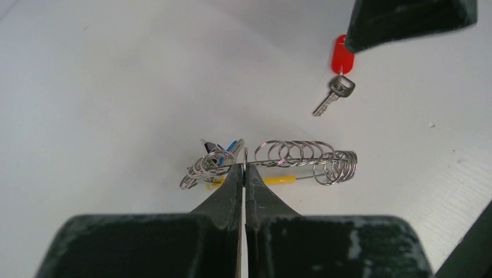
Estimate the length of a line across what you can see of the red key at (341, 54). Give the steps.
Actual size ≈ 2.2 cm
Edges: (333, 53), (354, 57)
Size in the image = √((354 − 333)² + (57 − 53)²) = 21 px
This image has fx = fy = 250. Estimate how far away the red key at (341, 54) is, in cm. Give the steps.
Depth = focal length × actual size ÷ size in the image = 250 × 2.2 ÷ 21 = 26.2 cm
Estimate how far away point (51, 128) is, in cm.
34.7
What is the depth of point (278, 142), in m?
0.260
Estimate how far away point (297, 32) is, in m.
0.289
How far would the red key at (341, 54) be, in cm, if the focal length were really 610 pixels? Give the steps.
Depth = focal length × actual size ÷ size in the image = 610 × 2.2 ÷ 21 = 63.9 cm
